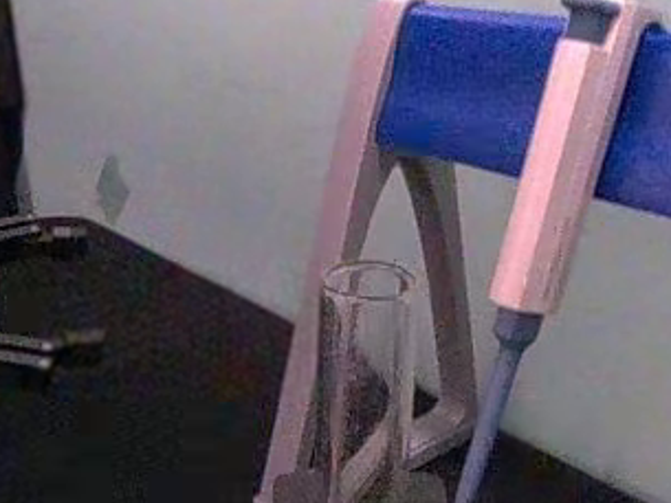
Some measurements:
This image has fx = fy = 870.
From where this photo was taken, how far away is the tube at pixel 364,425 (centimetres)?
13.5

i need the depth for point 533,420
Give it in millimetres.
540

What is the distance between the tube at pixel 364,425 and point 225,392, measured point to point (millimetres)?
473

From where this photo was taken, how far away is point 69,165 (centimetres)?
95.9

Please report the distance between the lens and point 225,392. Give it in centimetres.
59.6

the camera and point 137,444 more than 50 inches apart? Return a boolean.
false

